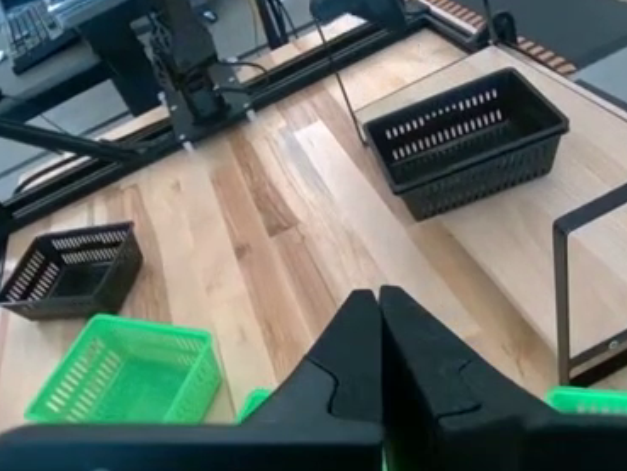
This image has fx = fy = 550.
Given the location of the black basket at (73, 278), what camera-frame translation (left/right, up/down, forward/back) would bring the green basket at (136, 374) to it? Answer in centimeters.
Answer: 13 left, 8 up and 16 forward
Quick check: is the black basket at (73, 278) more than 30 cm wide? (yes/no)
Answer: No.
